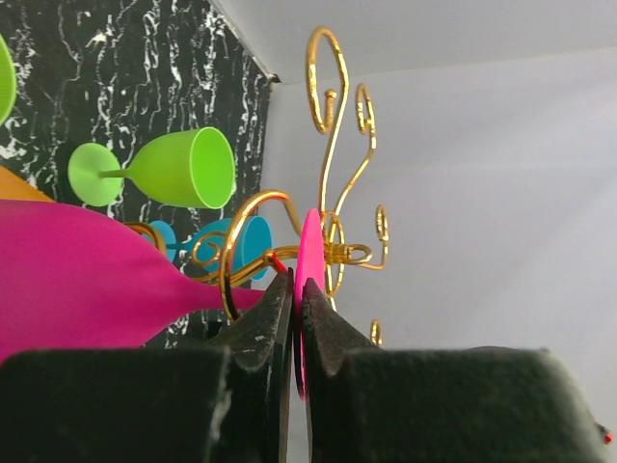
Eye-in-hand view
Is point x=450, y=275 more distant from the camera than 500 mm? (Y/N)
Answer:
Y
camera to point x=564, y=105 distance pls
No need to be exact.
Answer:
716 mm
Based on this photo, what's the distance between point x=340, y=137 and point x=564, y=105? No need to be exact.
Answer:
443 mm
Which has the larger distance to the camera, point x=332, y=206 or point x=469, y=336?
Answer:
point x=332, y=206
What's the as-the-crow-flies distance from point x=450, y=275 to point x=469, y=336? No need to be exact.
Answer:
115 mm
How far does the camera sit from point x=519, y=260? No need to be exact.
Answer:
682 mm
